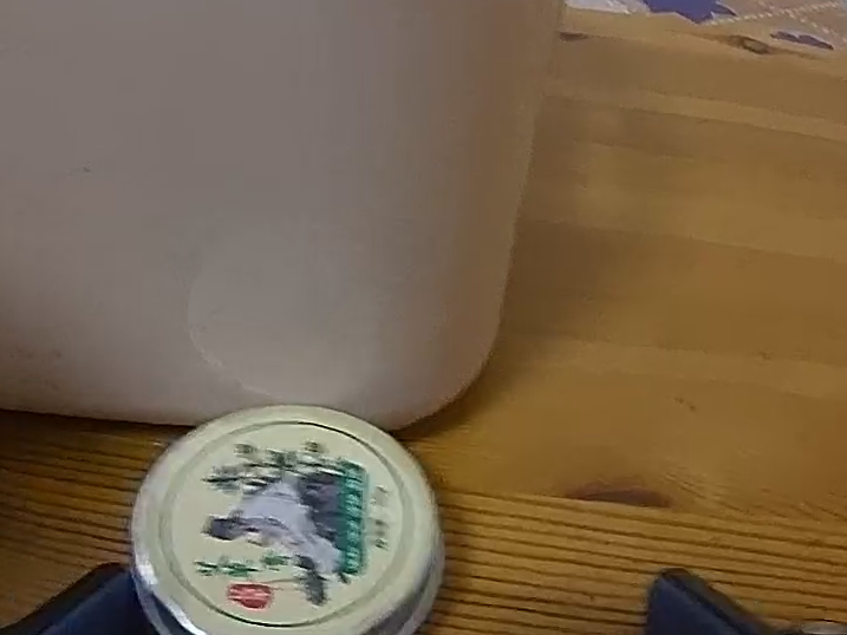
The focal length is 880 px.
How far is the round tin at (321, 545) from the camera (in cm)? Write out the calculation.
True size ≈ 4.9 cm
Opposite edges: (132, 557), (442, 539)
Size in the image = √((442 - 132)² + (557 - 539)²) = 311 px
Depth = focal length · true size / size in the image = 880 · 4.9 / 311 = 13.9 cm
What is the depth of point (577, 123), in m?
0.293
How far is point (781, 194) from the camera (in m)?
0.266
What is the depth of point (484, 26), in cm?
11.7
